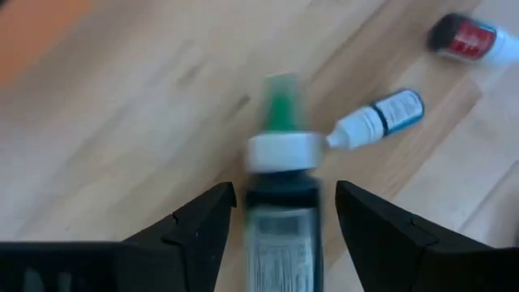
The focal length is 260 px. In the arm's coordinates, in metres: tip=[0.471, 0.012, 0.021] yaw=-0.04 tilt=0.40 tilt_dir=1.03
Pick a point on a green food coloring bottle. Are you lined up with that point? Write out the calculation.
Green food coloring bottle: pixel (282, 162)
Spot straight below the gripper: (285, 194)
Offset right in the image: about -0.004 m
Offset up in the image: about 0.014 m
Image right, in the arm's axes = (cos(yaw), sin(yaw)) = (cos(-0.04), sin(-0.04)) = (0.999, -0.040)
Image up, in the arm's axes = (-sin(yaw), cos(yaw)) = (0.040, 0.999)
Move = offset right * image right + offset up * image up = -0.004 * (0.999, -0.040) + 0.014 * (0.040, 0.999) = (-0.003, 0.014) m
Target = tip + move = (0.471, 0.012) + (-0.003, 0.014) = (0.468, 0.026) m
Length of the move = sqrt((-0.003)^2 + 0.014^2) = 0.014 m
Lined up (within 0.02 m)? 0.014 < 0.02, so yes
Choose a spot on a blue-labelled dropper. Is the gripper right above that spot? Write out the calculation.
Blue-labelled dropper: pixel (381, 118)
Spot straight below the gripper: (285, 194)
Offset right in the image: about 0.048 m
Offset up in the image: about 0.034 m
Image right, in the arm's axes = (cos(yaw), sin(yaw)) = (cos(-0.04), sin(-0.04)) = (0.999, -0.040)
Image up, in the arm's axes = (-sin(yaw), cos(yaw)) = (0.040, 0.999)
Move = offset right * image right + offset up * image up = 0.048 * (0.999, -0.040) + 0.034 * (0.040, 0.999) = (0.049, 0.032) m
Target = tip + move = (0.471, 0.012) + (0.049, 0.032) = (0.520, 0.044) m
Length of the move = sqrt(0.049^2 + 0.032^2) = 0.059 m
Lined up (within 0.02 m)? 0.059 >= 0.02, so no
